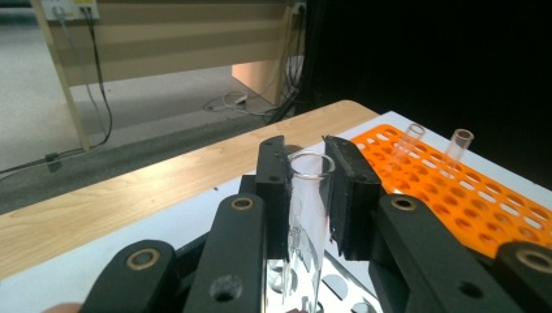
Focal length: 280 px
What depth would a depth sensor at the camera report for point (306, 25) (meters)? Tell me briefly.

Somewhere near 1.36 metres.

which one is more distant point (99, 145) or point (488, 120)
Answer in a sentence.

My answer is point (99, 145).

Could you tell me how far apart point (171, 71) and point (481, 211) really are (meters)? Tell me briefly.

Looks like 1.45 metres.

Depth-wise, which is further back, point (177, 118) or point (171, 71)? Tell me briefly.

Point (177, 118), by depth.

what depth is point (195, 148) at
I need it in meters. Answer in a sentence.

It's roughly 1.51 metres from the lens.

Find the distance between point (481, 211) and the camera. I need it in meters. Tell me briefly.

Estimated at 0.29 metres.

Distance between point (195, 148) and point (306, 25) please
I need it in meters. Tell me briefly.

0.84 metres or so.

